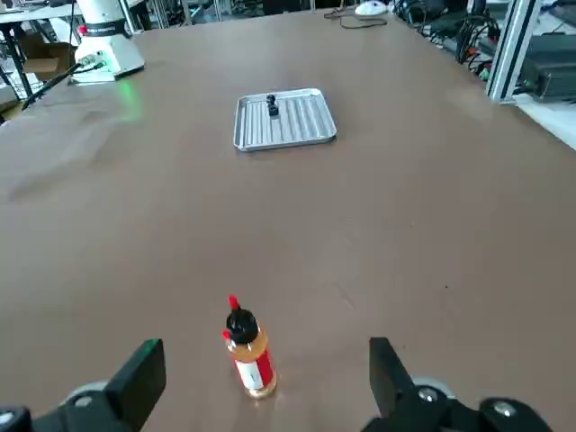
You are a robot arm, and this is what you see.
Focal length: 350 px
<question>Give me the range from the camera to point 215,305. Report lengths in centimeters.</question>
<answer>roughly 39.7 centimeters</answer>
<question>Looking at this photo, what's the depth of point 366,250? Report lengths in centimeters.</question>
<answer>roughly 44.1 centimeters</answer>
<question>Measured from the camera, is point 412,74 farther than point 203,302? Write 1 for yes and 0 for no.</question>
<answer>1</answer>
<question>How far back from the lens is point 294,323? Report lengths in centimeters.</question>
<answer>roughly 37.0 centimeters</answer>
